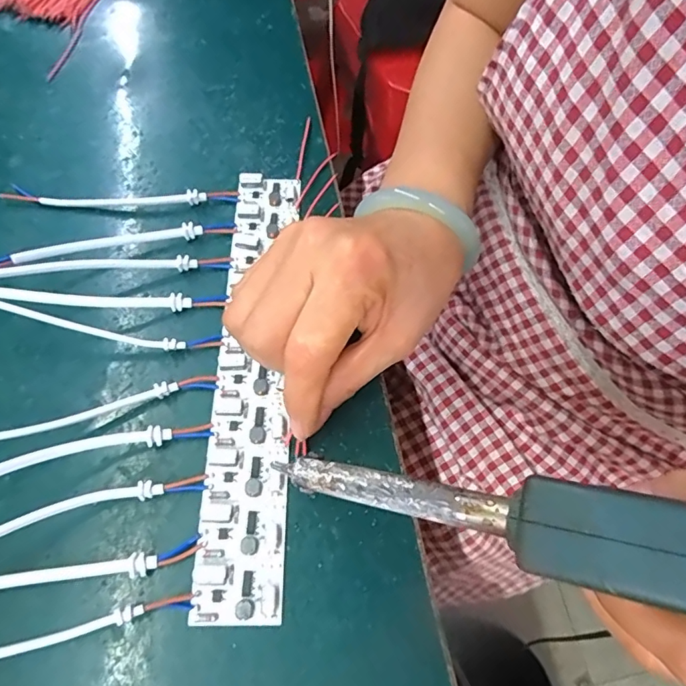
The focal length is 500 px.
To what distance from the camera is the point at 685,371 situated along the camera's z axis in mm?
211

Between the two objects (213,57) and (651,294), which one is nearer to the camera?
(651,294)

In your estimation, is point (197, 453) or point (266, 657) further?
point (197, 453)

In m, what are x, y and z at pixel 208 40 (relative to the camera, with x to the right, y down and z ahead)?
(-0.101, -0.228, 0.374)

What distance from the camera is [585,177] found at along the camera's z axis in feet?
0.669

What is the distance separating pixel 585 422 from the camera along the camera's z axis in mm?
317

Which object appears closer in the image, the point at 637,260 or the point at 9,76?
the point at 637,260

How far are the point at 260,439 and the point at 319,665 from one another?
96mm

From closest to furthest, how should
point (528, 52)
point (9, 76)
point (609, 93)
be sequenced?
point (609, 93) < point (528, 52) < point (9, 76)

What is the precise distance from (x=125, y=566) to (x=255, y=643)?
62 mm

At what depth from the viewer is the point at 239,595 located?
207mm

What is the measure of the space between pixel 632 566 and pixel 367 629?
0.118 meters

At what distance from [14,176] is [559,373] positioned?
35.8cm

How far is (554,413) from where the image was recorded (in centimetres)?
31.7

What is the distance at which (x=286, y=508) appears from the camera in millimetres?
224

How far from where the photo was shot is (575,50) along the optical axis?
0.634 feet

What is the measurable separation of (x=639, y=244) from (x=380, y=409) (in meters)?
0.132

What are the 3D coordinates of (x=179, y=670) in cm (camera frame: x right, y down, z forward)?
(-6.5, 12.9, 19.6)

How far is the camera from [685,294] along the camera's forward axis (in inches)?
7.42

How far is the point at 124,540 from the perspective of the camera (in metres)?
0.216

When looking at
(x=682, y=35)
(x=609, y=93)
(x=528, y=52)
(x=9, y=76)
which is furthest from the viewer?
(x=9, y=76)

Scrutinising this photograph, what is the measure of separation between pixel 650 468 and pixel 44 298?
1.183 feet

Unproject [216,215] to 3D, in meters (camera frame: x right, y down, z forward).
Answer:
(-0.076, -0.077, 0.299)
